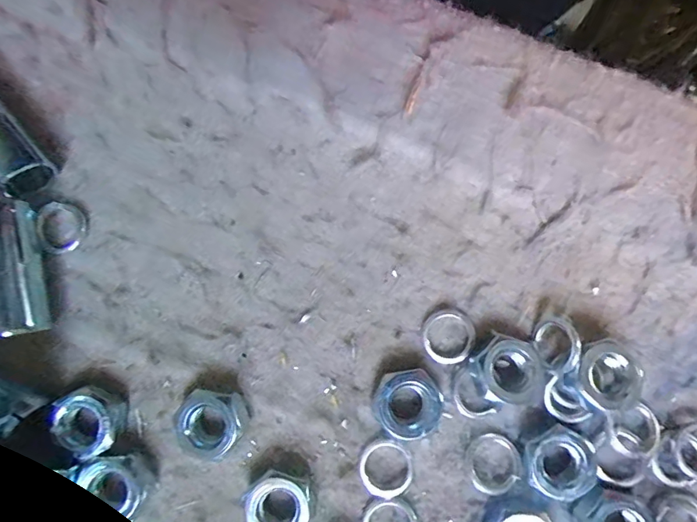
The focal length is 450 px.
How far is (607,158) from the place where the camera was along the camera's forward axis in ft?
0.380

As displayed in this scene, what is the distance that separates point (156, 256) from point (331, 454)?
0.229 ft

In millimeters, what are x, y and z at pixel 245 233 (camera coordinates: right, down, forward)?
(-28, -7, 120)

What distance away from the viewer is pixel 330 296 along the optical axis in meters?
0.120

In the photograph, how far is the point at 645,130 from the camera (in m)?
0.116

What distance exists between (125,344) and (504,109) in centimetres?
11.8

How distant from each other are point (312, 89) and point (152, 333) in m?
0.077

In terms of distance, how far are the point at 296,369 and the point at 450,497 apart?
0.167ft

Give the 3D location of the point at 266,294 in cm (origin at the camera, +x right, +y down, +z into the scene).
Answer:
(-2.2, 0.9, 11.9)

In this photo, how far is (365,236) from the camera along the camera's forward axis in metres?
0.120

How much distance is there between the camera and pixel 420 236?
0.120 metres

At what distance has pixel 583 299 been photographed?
117mm

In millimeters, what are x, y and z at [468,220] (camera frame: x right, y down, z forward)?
(32, -11, 119)

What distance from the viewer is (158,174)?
0.121 meters

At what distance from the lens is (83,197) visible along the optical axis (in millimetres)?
120

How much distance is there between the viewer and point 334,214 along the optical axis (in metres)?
0.120

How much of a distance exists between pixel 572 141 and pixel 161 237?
111 millimetres

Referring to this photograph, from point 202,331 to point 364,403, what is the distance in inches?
1.85
